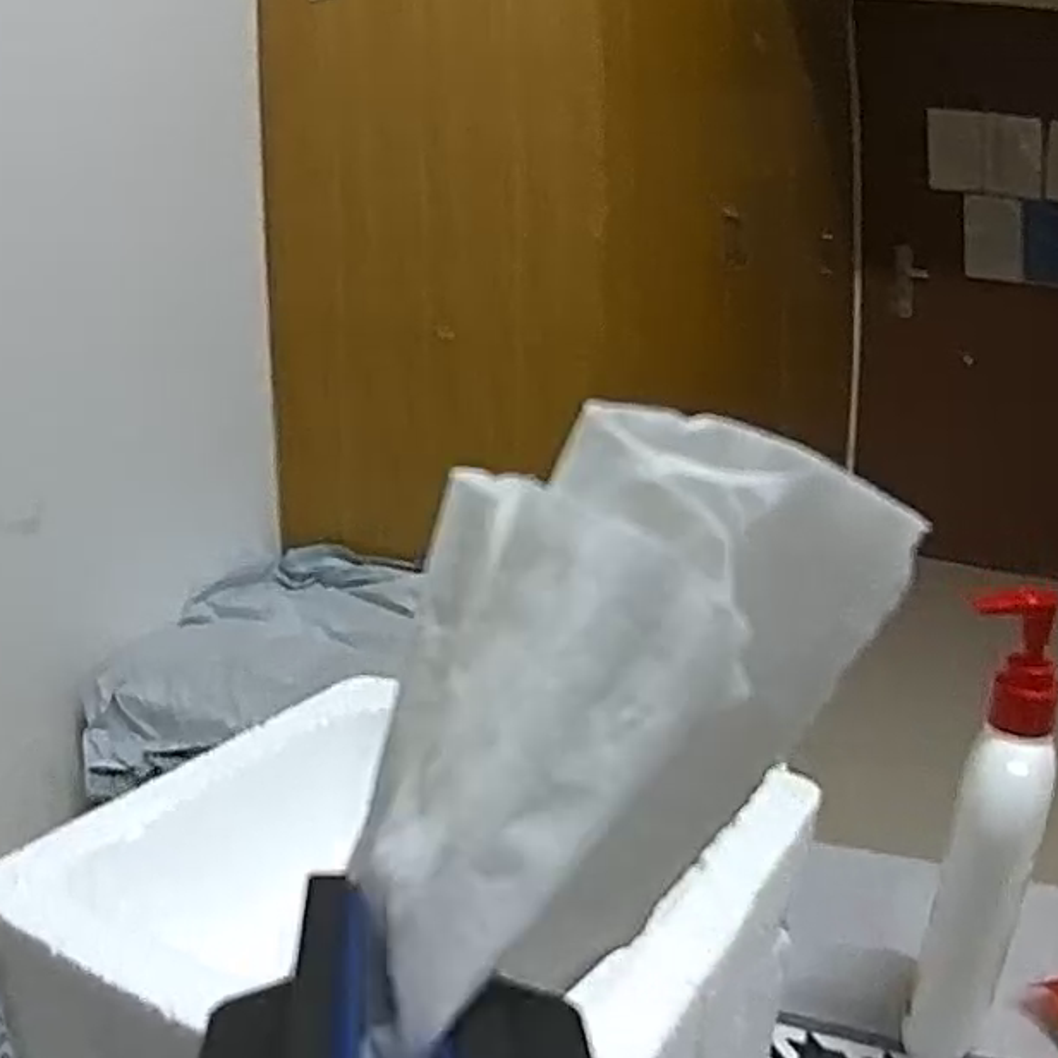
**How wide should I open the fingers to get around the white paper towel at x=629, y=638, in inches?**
about 1.5 in

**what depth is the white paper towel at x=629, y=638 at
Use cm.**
about 9.9 cm

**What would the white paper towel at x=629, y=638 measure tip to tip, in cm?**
about 6.3 cm

